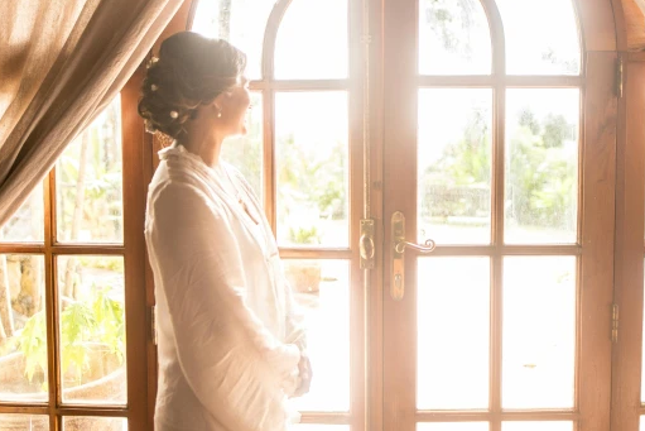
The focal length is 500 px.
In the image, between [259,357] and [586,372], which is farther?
[586,372]

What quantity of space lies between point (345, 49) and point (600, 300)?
115 cm

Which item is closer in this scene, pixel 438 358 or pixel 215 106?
pixel 215 106

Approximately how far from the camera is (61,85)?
138 cm

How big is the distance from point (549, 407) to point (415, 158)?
3.04 feet

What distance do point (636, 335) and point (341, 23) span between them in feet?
4.53

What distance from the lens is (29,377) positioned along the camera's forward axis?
5.76 ft

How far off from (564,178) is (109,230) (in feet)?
4.88

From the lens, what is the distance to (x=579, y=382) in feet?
5.38

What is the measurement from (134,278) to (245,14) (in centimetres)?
92

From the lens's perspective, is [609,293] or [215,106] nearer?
[215,106]

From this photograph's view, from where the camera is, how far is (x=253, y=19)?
159cm

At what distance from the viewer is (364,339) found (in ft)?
5.41

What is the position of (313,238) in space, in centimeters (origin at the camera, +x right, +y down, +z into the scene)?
(-3, 7, 165)

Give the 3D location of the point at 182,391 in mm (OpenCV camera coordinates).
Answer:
(-322, 403, 1216)

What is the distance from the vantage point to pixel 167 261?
114cm

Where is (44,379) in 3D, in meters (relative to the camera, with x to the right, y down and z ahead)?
(-0.92, 0.54, 1.76)

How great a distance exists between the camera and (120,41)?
1369 mm

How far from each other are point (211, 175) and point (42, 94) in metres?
0.58

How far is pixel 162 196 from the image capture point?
3.82ft

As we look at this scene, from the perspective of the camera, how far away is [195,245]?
112 centimetres
